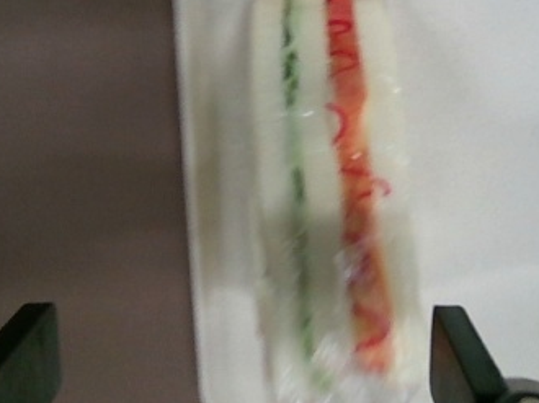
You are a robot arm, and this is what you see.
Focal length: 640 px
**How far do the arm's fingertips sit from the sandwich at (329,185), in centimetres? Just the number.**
4.5

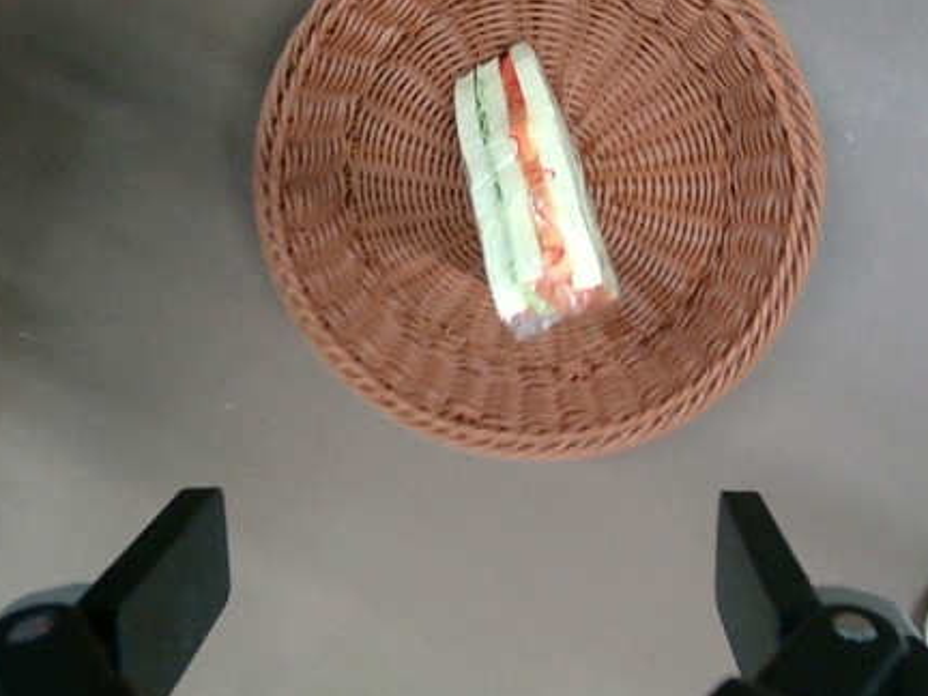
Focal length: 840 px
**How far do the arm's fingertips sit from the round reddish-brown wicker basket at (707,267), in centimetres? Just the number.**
33.0

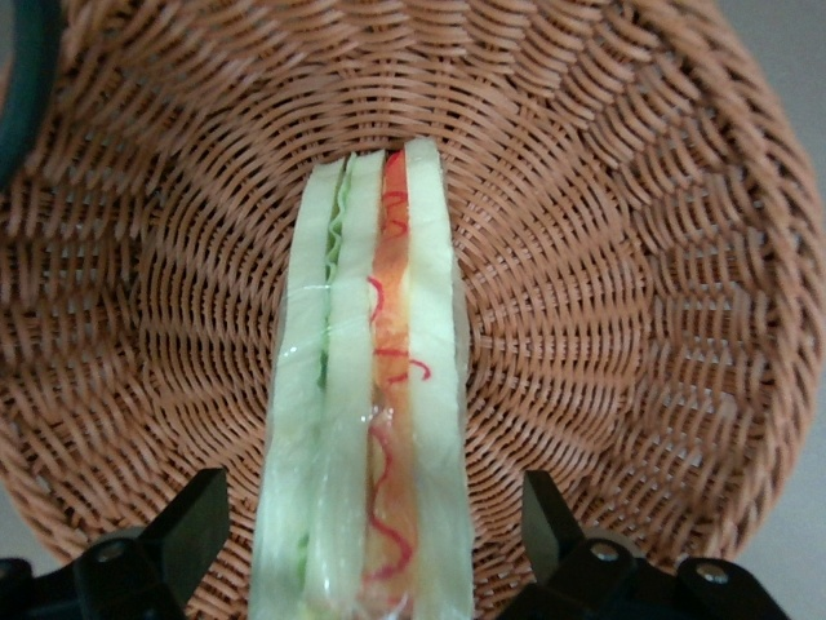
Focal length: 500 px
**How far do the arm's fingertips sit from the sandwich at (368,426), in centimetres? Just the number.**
4.9

